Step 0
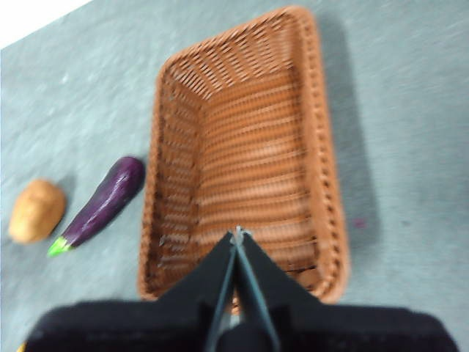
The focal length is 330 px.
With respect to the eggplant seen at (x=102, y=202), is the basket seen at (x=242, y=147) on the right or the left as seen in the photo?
right
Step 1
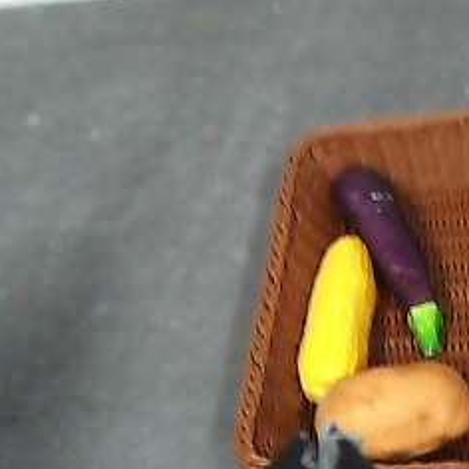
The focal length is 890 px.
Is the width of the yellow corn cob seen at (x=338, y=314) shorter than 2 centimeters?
no
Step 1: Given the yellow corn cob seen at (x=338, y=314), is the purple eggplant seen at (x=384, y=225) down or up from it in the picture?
up
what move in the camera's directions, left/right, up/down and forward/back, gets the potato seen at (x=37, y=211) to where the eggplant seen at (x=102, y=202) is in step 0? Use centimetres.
right: 10.1 centimeters, up: 1.6 centimeters, back: 3.3 centimeters
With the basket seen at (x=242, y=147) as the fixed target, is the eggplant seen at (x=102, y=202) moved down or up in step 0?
up
